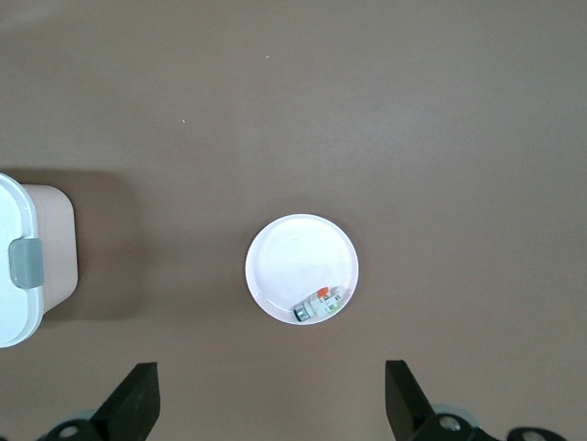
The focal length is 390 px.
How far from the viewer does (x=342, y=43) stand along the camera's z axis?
0.605 m

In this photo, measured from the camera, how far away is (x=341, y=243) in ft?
2.068

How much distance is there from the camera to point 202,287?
0.656m

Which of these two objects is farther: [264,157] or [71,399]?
[71,399]

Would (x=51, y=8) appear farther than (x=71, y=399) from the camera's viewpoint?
No

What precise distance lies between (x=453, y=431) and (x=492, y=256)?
1.990 feet

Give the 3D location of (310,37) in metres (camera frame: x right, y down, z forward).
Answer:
(0.027, -0.285, 0.605)

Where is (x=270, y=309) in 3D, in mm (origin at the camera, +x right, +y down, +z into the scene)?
(-39, 148, 642)

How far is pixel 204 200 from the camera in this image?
2.097ft

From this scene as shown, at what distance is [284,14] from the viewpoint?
0.603m

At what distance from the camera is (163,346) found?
26.37 inches

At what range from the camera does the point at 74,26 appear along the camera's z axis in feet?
2.024

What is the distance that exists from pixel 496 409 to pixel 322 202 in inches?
18.67

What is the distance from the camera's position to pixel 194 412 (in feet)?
2.237

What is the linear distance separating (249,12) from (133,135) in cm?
26.8

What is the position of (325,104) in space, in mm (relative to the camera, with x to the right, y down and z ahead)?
(52, -184, 616)

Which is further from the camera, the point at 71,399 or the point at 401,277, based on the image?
the point at 71,399

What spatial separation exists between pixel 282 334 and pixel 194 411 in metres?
0.215

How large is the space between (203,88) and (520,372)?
715mm

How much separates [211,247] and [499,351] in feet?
1.713

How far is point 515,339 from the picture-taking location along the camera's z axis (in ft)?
2.117
